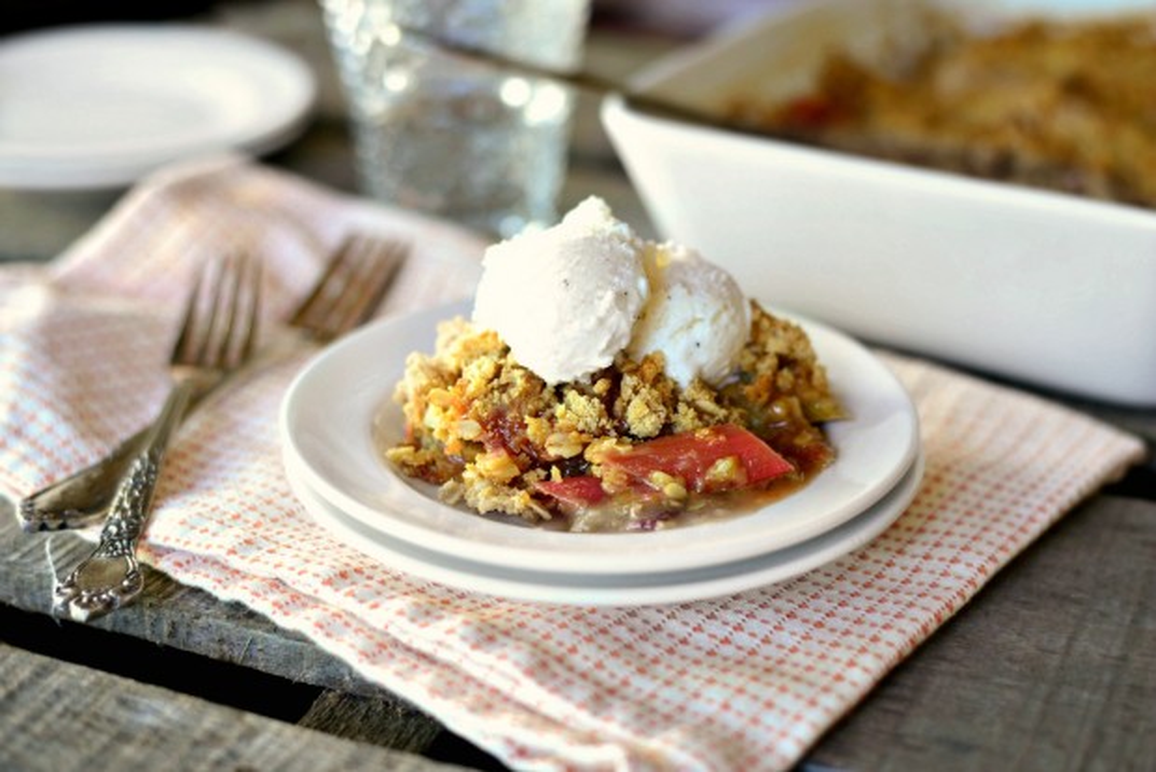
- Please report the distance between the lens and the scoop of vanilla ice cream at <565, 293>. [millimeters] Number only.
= 512
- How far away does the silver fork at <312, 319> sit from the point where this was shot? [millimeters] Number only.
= 677
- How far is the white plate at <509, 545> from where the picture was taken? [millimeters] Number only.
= 482
